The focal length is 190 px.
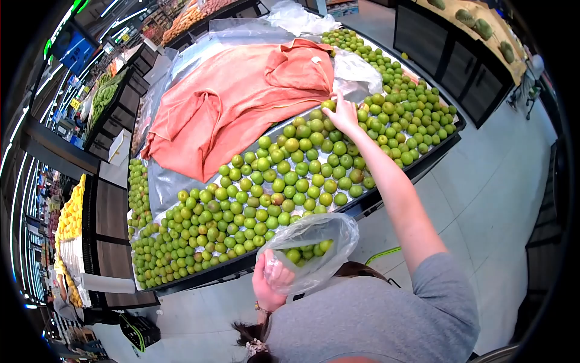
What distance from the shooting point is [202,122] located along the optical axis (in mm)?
557

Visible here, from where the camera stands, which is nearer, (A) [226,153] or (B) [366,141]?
(B) [366,141]

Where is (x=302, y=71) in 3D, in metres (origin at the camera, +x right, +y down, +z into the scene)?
(0.056, -0.363, 0.533)

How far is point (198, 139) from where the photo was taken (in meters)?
0.552

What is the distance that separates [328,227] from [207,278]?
19.83 inches

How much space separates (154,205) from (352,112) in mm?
781

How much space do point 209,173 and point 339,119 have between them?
429mm

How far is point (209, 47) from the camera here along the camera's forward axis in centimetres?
52.7

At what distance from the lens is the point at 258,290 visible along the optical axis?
0.939 ft

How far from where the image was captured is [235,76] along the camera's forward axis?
21.06 inches

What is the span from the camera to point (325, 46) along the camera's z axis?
25.43 inches

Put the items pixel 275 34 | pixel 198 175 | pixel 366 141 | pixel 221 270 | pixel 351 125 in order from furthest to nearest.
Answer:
pixel 275 34
pixel 221 270
pixel 198 175
pixel 351 125
pixel 366 141

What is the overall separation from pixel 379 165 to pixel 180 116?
61.8 centimetres

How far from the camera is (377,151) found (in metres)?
0.358

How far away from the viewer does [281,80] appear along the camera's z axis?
1.695 feet

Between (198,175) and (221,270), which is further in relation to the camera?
(221,270)

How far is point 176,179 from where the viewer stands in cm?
59.5

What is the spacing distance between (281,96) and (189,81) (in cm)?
35.2

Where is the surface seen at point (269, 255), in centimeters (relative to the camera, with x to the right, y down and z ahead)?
(-2.7, 12.2, 29.1)

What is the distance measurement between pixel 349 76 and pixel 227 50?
0.433m

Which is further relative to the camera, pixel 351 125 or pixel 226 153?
pixel 226 153

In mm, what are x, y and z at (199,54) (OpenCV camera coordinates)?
(-326, -482, 532)

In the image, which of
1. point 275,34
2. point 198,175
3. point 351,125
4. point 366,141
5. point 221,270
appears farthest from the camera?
point 275,34
